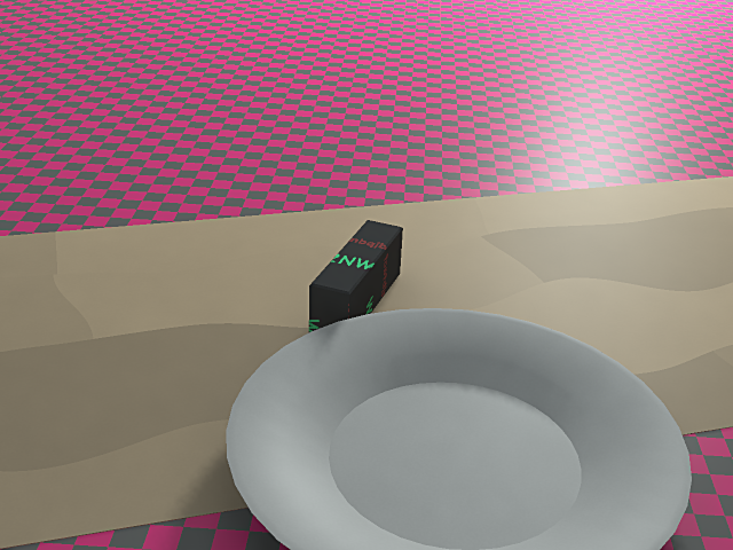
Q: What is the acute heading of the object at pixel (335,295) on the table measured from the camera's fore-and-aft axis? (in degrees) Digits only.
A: 20
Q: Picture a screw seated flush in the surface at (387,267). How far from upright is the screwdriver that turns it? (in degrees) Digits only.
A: 90
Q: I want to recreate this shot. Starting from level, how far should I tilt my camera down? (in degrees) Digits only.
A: 30
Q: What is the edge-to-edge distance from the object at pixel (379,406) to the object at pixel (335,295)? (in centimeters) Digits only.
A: 0.4
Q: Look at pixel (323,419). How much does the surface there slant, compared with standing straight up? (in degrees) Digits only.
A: 62
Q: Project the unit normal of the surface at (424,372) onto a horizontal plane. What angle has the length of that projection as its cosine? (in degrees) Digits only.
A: 62
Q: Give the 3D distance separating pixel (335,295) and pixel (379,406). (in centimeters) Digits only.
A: 5.3
